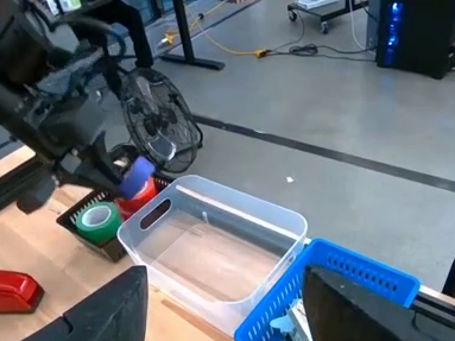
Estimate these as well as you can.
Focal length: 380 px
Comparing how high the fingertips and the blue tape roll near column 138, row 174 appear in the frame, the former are lower.
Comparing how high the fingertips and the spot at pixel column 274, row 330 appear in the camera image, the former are higher.
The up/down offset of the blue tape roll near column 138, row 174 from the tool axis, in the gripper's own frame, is 3.0 in down.
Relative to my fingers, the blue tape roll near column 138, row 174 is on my left.
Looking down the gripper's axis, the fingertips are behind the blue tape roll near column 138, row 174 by 16.2 in.
